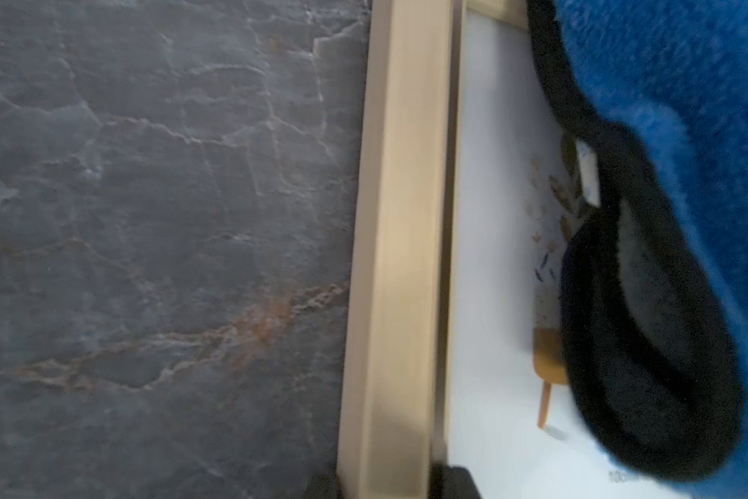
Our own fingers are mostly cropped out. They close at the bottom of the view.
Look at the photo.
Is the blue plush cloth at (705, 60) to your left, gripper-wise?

No

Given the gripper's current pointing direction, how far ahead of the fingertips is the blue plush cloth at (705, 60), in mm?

Approximately 30 mm

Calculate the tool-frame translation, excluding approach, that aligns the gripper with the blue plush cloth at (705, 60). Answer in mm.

Right by 71 mm / up by 90 mm

